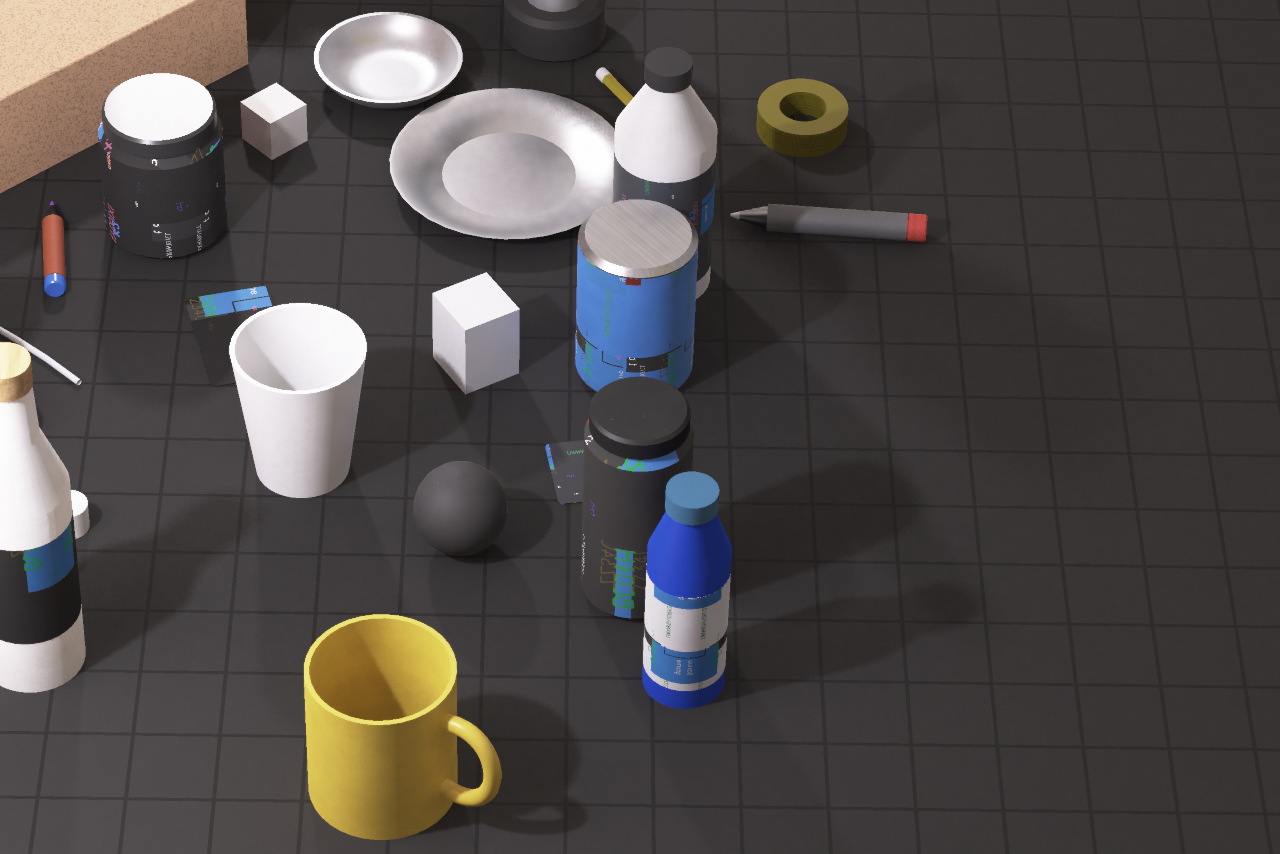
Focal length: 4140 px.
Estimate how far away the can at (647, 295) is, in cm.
256.1
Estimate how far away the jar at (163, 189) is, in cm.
266.3
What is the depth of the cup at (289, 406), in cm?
251.4
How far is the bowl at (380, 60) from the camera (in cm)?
281.6
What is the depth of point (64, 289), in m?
2.641
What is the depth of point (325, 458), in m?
2.494
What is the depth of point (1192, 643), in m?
2.445
